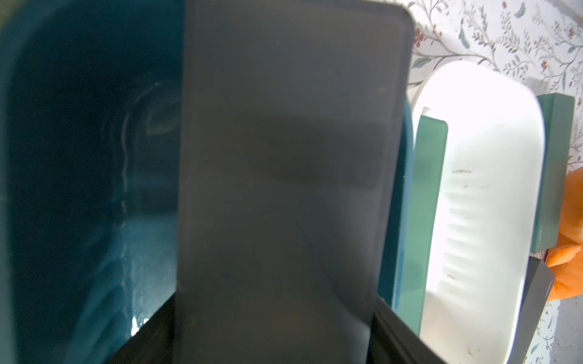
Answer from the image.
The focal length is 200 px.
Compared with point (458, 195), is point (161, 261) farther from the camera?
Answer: no
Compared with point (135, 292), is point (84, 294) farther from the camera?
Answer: no
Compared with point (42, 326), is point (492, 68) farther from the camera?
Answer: yes
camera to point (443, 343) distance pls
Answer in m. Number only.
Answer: 0.208
